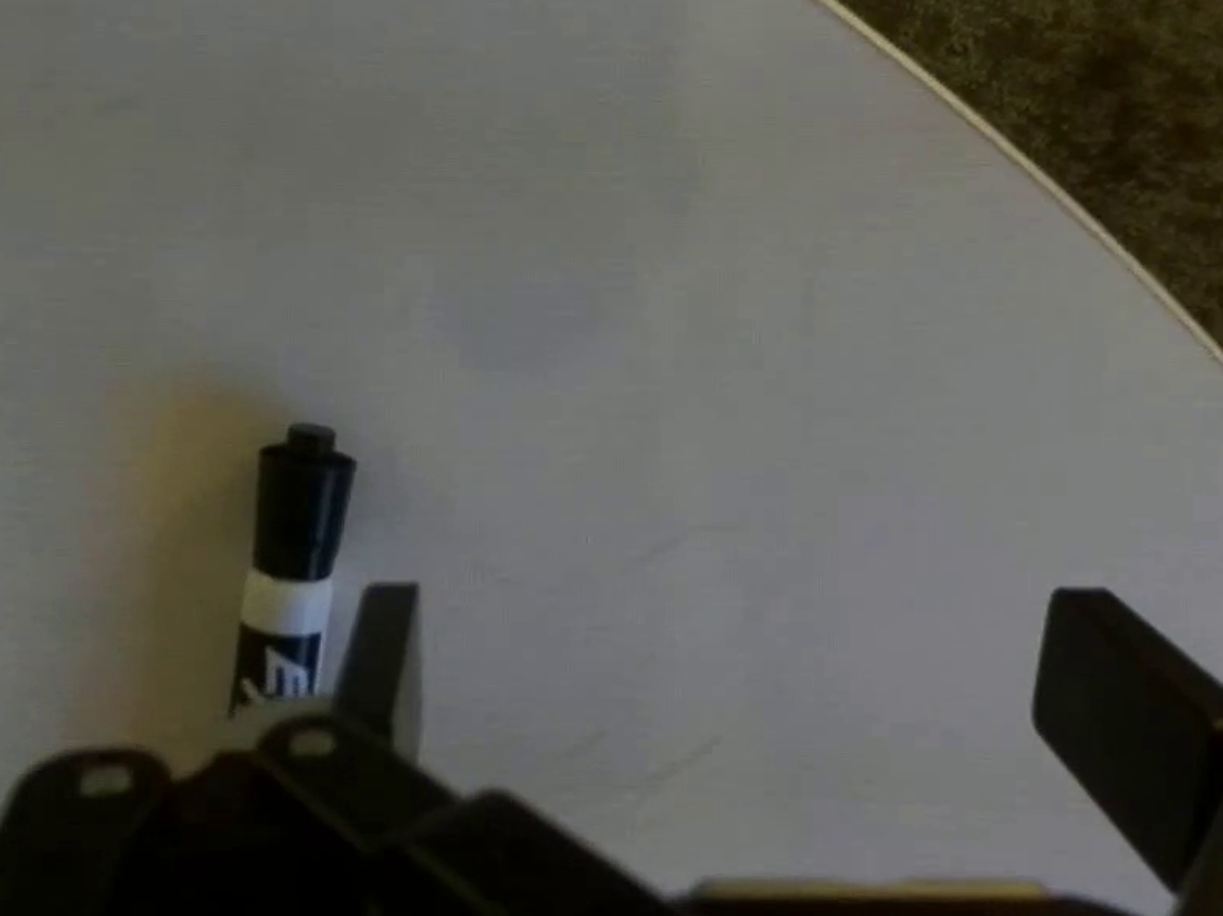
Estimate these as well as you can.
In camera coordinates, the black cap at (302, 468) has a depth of 21.8 centimetres.
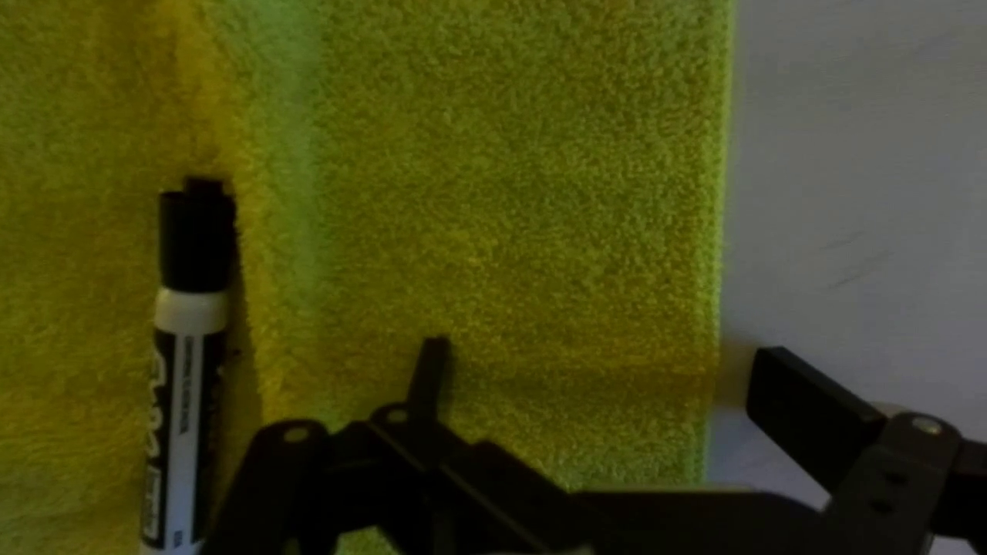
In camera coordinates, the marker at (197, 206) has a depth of 15.0 centimetres.
